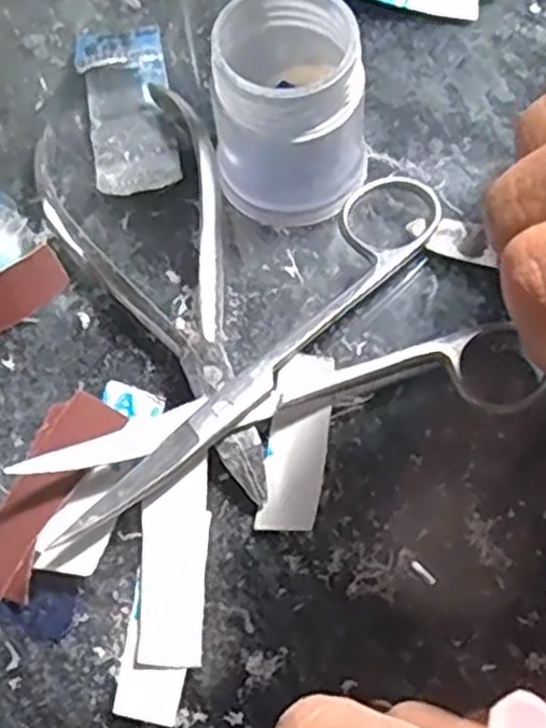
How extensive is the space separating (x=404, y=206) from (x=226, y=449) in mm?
94

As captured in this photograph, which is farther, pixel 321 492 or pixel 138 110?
pixel 138 110

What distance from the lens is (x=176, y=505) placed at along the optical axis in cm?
20.2

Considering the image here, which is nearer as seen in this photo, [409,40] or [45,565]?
[45,565]

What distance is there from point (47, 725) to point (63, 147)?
0.16 meters

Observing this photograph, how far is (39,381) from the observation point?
0.725 feet

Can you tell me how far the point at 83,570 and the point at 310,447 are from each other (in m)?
0.06

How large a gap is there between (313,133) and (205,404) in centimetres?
7.4

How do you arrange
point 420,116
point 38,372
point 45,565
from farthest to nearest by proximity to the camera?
1. point 420,116
2. point 38,372
3. point 45,565

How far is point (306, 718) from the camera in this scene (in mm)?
120

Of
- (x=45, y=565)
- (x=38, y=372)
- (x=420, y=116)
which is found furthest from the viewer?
(x=420, y=116)

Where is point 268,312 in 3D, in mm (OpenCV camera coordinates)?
(-1, -14, 226)

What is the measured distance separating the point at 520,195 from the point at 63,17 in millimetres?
205

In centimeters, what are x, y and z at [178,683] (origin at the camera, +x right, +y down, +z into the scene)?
(-2.2, 7.4, 18.4)

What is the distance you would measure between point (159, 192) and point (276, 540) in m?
0.11

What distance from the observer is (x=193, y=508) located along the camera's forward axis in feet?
0.67

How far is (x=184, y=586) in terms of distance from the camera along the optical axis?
0.640ft

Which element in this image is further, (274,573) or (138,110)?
(138,110)

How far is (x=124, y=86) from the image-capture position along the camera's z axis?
0.844 feet

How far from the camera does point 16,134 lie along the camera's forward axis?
0.25 m

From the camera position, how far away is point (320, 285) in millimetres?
230

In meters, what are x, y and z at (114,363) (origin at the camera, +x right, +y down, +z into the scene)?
(-0.044, 0.000, 0.222)

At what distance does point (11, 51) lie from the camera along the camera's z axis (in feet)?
0.88
